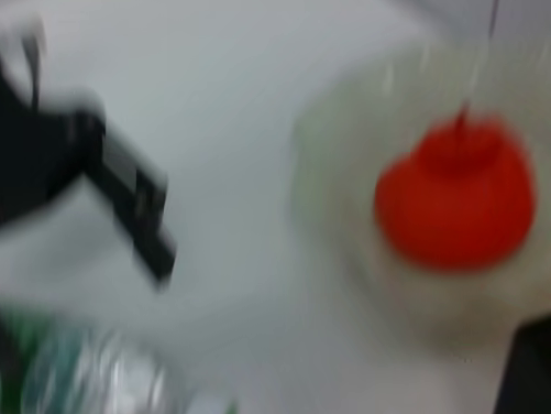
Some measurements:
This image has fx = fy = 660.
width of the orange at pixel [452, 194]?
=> ~3 inches.
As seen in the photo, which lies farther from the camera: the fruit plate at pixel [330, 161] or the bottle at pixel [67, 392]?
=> The fruit plate.
